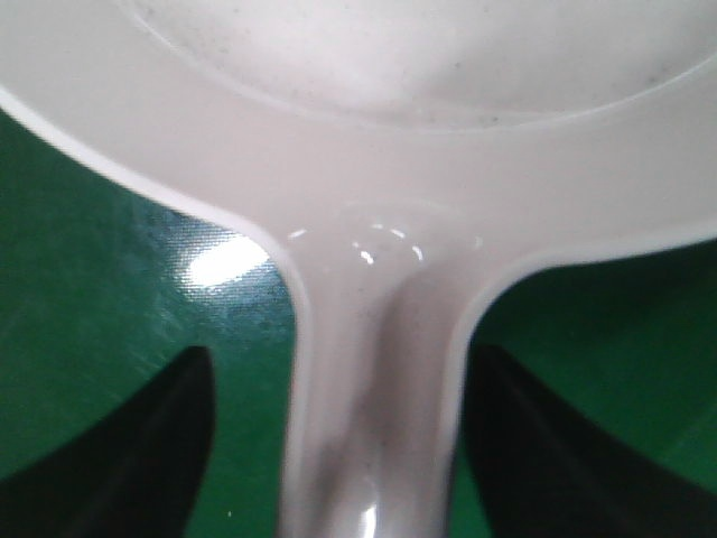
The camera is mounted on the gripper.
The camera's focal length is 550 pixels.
> From where this photo was taken, how far away is the handle located at 375,426, in millimetres? Digits only.
98
> Which direction and how far sideways to align the fingertips with the handle located at 375,426, in millimetres? Digits only. Count left as positive.
-5
